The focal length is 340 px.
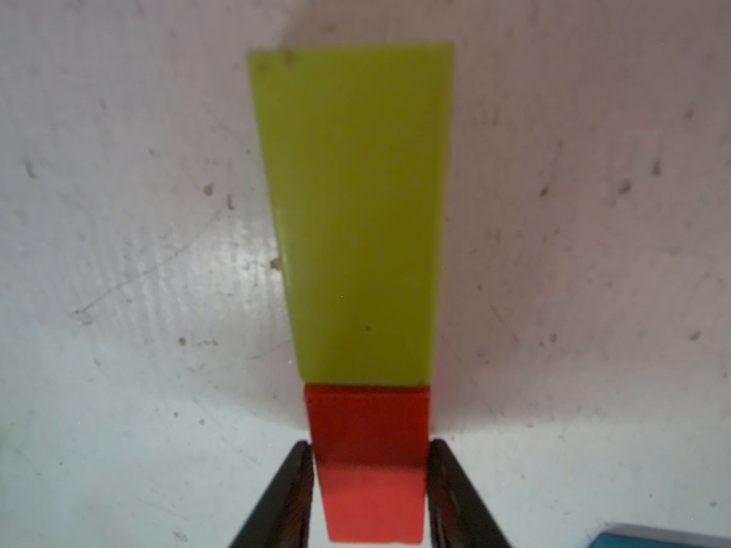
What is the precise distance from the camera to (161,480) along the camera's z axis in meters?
0.124

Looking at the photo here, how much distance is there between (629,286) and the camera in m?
0.077

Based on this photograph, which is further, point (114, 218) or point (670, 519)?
point (670, 519)

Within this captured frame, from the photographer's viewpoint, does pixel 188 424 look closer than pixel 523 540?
Yes

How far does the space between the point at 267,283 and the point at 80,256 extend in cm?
4.3

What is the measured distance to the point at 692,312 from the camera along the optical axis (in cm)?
7.9

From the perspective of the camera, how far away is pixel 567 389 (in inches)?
3.68

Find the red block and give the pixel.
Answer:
(371,504)

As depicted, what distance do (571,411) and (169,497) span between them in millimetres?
141

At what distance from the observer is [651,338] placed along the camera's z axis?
8.4 cm

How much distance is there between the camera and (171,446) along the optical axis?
0.115m

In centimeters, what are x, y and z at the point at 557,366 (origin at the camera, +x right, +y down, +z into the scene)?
(5.2, 2.3, 9.0)

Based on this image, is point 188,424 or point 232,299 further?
point 188,424

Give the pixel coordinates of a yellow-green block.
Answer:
[356,209]

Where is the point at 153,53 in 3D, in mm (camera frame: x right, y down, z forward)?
(-37, -37, 61)

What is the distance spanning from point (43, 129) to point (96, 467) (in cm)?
10.8

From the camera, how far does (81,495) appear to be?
13.1cm

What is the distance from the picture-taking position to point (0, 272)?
0.278 feet

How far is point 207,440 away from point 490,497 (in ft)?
0.321
